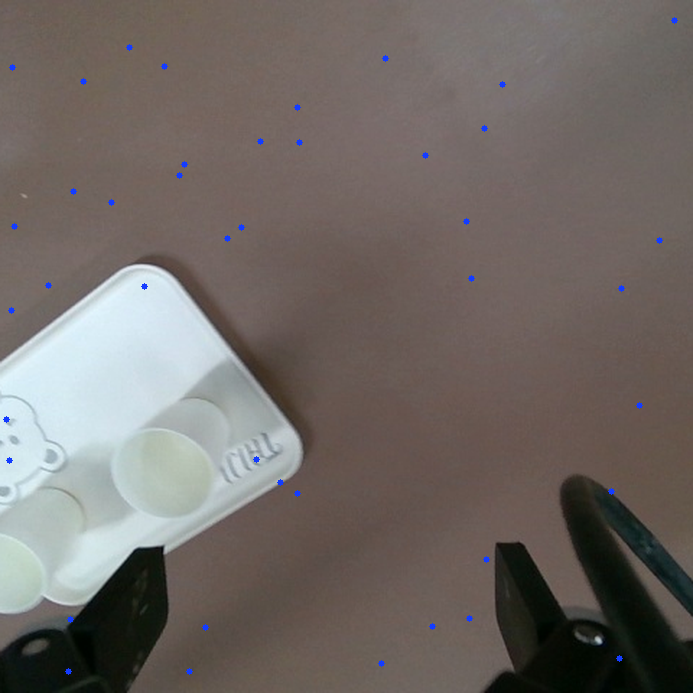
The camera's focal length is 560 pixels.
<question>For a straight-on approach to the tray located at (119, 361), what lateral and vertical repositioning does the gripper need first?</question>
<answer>left by 194 mm, then up by 14 mm</answer>
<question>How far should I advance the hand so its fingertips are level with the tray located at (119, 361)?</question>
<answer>308 mm</answer>
